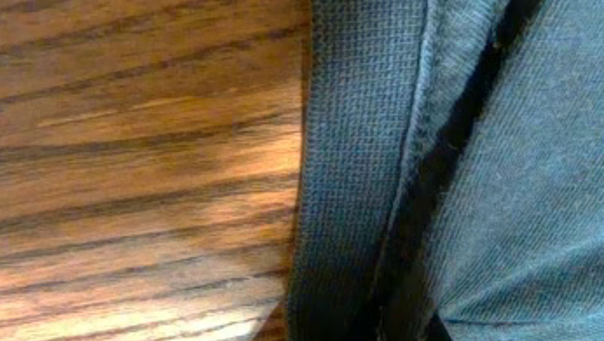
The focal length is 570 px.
camera to the spot at pixel 292,275 distance pls
Use a full sentence.
Measured from the camera, the spot at pixel 292,275 is 0.091 m away.

camera to the spot at pixel 351,65 distance pls
Use a full sentence.
Measured from the camera, the spot at pixel 351,65 is 0.071 m away.

camera to the spot at pixel 494,104 distance pls
Use a full sentence.
Measured from the camera, the spot at pixel 494,104 is 0.073 m away.

camera to the spot at pixel 229,257 distance pls
Use a full sentence.
Measured from the camera, the spot at pixel 229,257 is 0.090 m away.

camera to the spot at pixel 252,53 distance pls
Use a full sentence.
Measured from the camera, the spot at pixel 252,53 is 0.072 m away.

camera to the spot at pixel 210,123 distance pls
Use a full sentence.
Measured from the camera, the spot at pixel 210,123 is 0.077 m away.

How far would I have to move to get from the spot at pixel 351,65 to the spot at pixel 252,53 in a straight line? Use a full sentence.
The vector from the spot at pixel 351,65 to the spot at pixel 252,53 has a length of 0.012 m.

